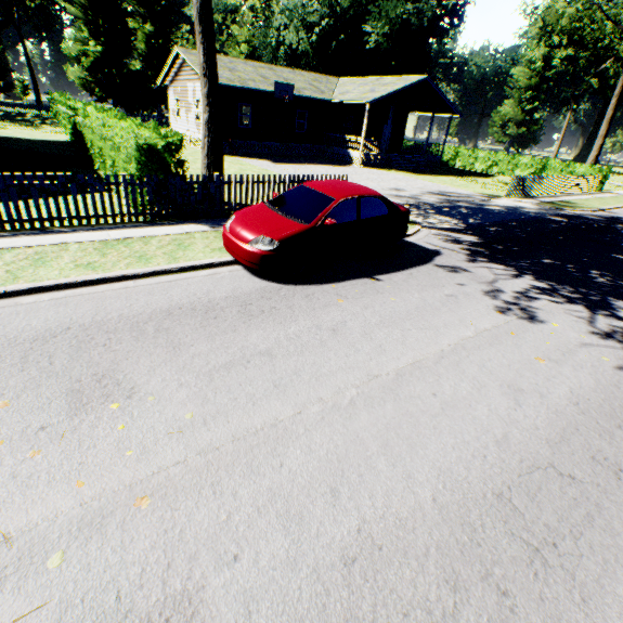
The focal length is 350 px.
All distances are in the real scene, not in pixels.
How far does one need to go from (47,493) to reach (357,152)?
2807 centimetres

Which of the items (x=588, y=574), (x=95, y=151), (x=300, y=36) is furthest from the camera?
(x=300, y=36)

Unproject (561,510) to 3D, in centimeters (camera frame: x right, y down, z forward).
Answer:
(234, 186, 334)

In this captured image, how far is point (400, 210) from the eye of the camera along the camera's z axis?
29.3 feet

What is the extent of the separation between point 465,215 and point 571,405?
11609mm

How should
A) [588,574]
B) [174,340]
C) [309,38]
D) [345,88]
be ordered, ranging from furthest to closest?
[309,38] → [345,88] → [174,340] → [588,574]

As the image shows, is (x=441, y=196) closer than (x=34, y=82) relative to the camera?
Yes

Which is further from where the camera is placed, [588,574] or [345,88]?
[345,88]

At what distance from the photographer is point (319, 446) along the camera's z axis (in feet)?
12.0

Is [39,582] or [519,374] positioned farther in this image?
[519,374]

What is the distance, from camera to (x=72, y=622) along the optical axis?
2265 millimetres

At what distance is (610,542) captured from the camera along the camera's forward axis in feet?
10.3

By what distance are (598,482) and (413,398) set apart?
6.39 ft

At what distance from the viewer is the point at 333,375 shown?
184 inches

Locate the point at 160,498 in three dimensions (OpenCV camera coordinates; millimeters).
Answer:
(-1298, 1608, 3008)

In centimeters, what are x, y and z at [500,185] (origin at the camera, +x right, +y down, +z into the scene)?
(1382, -926, 2544)

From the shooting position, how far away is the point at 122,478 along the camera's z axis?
3.13 meters

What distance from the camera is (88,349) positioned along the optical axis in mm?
4612

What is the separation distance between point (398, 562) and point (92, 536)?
2.38 meters

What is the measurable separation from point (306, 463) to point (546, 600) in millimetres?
2082

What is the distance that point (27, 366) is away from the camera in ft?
13.8

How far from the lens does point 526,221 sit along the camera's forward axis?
1480cm

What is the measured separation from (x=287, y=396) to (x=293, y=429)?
51 cm
